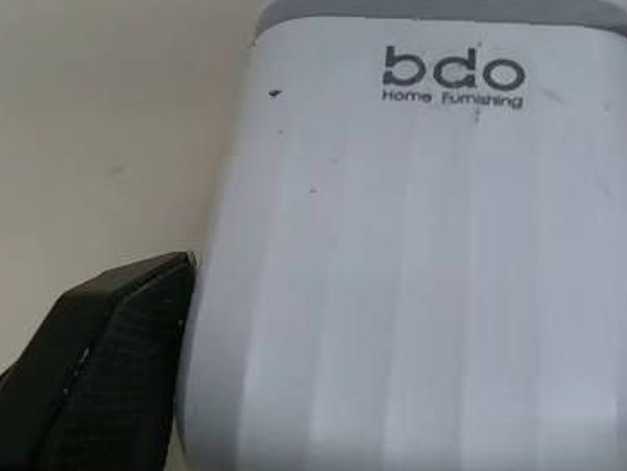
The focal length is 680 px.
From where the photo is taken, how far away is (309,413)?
0.230 feet

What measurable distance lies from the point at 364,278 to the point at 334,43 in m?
0.04

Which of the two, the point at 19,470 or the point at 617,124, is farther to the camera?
the point at 617,124

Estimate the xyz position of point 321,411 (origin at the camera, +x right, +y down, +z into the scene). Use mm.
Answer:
(1, 18, 70)

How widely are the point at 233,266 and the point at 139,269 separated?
0.01m

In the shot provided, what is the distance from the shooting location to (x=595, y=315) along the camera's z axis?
72 millimetres

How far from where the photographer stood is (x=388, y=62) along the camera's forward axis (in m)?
0.10

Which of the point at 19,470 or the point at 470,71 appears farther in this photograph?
the point at 470,71

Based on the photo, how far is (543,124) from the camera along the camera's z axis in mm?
86

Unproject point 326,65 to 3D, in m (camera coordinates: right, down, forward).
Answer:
(0.002, -0.024, 0.097)

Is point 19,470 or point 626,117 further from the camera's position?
point 626,117

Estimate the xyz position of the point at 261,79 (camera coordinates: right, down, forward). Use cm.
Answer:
(-0.8, -2.3, 10.1)

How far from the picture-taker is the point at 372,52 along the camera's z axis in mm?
96

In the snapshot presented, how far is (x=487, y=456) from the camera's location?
0.07m

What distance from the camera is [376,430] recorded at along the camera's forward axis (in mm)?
68

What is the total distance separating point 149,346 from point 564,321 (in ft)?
0.16

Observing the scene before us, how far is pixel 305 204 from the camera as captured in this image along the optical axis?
84 mm

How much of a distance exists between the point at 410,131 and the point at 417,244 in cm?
1.7

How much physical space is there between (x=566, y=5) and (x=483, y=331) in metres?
0.06

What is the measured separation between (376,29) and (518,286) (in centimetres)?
4.6

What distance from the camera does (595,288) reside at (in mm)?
73
